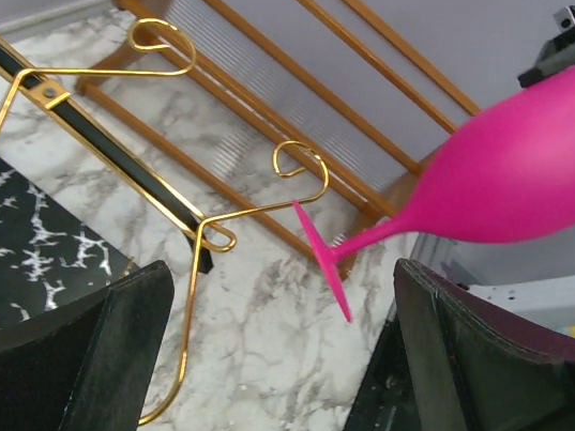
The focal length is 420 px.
If I'm looking through this camera, how far away is point 448,234?
(A) 11.6 cm
(B) 22.8 cm
Answer:
(B)
How much more distant than point 136,404 is point 140,244?
(A) 43.9 cm
(B) 21.3 cm
Answer:
(A)
How do point 475,83 and point 96,191 compare, which is closer to the camera?
(A) point 475,83
(B) point 96,191
Answer:
(B)
